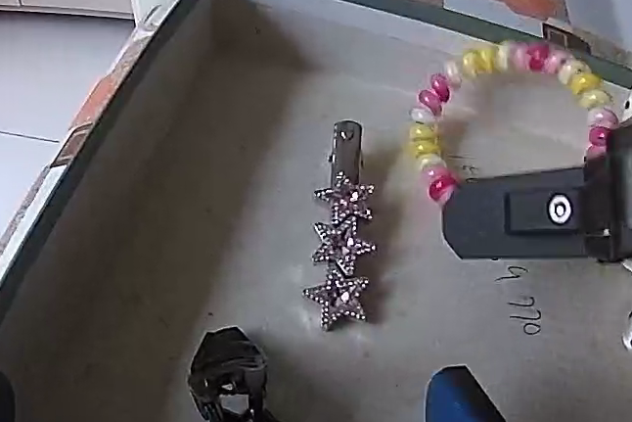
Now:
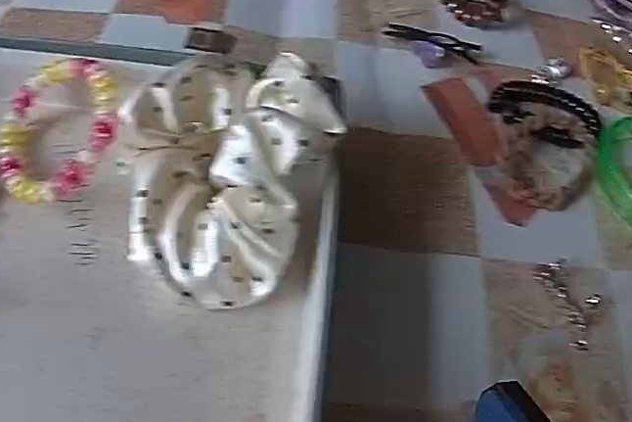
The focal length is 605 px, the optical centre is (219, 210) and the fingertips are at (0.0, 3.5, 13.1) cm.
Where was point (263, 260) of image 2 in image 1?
out of view
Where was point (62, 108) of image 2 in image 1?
[467, 111]
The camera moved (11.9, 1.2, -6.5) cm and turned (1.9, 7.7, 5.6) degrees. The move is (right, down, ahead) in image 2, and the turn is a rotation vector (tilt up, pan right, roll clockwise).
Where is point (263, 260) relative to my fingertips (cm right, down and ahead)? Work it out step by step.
Same point in image 1: out of view, so can't triangulate
Depth by eye ≈ 20.9 cm
Right of the camera = (x − centre x) × depth / focal length = (263 − 219) × 20.9 / 605 = 1.5 cm
Down from the camera = (y − centre y) × depth / focal length = (260 − 210) × 20.9 / 605 = 1.7 cm
Offset = (right, down, depth) − fingertips = (1.5, 1.7, 20.9) − (0.0, 3.5, 13.1) = (1.5, -1.8, 7.8) cm
Between the fingers? no
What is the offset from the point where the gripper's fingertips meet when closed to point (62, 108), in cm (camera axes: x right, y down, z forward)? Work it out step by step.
Same point in image 1: (467, 111)
Lens distortion: large, but it mostly cancels out here
Corrected for the turn = (467, 111) rotated by (-1.9, -7.7, -5.6) degrees = (366, 117)
Parallax in x = 366 − 62 = 304 px
Pixels from centre = 366 − 219 = 147 px
Depth = (focal length × move right − pixels from centre × move ahead) / parallax = (605 × 11.9 − 147 × (-6.5)) / 304 = (7199.5 − (-955.5)) / 304 = 8155 / 304 = 26.8 cm
Right of the camera ≈ -7.2 cm
Down from the camera ≈ -4.7 cm
Offset = (right, down, depth) − fingertips = (-7.2, -4.7, 26.8) − (0.0, 3.5, 13.1) = (-7.2, -8.2, 13.7) cm
Between the fingers? no
